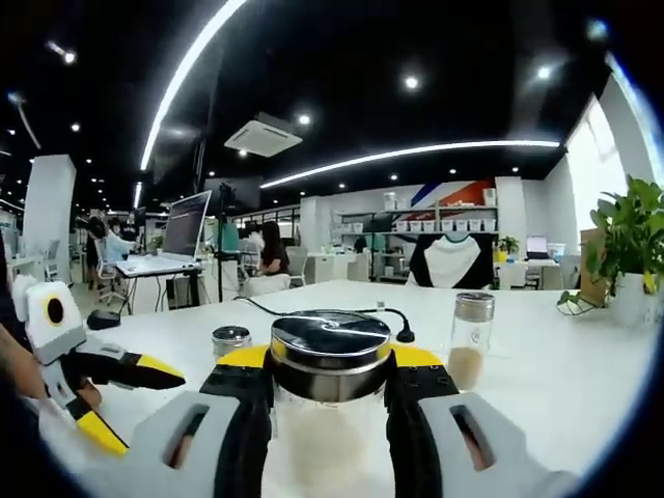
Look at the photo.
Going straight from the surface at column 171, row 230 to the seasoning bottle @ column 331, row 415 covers 3.0 feet.
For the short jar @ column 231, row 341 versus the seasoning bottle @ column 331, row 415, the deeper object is the short jar.
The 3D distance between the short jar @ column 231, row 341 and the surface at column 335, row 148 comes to 14.1 feet.
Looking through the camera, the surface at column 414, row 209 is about 16.0 feet away.
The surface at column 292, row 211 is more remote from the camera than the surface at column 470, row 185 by 5.5 feet.
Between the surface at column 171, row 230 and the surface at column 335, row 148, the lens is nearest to the surface at column 171, row 230.
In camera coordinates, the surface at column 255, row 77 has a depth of 6.1 feet.
